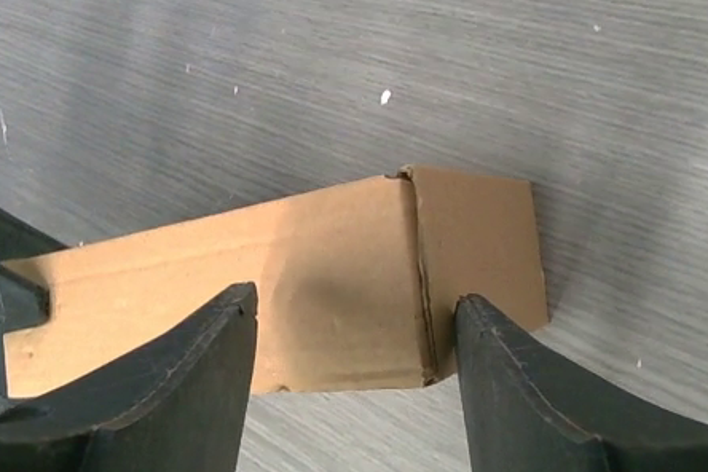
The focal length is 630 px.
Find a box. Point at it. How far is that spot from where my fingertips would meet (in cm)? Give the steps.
Where the fingertips would meet: pixel (352, 301), depth ≈ 14.9 cm
Box: pixel (359, 267), depth ≈ 14.8 cm
Ahead = object depth - fingertip depth = 14.8 - 14.9 = -0.1 cm
Right of the fingertips ≈ 0.2 cm
Down from the fingertips ≈ -0.8 cm
Straight-line distance = √(ahead² + right² + down²) = √((-0.1)² + 0.2² + (-0.8)²) = 0.8 cm
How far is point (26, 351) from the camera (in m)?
0.223
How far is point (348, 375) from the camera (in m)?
0.150
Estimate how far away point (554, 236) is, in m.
0.216
